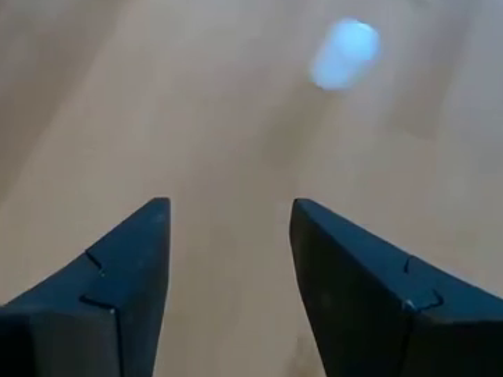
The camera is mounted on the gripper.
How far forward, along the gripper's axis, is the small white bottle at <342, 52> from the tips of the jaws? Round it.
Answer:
about 24cm
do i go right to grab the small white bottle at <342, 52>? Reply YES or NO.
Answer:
YES
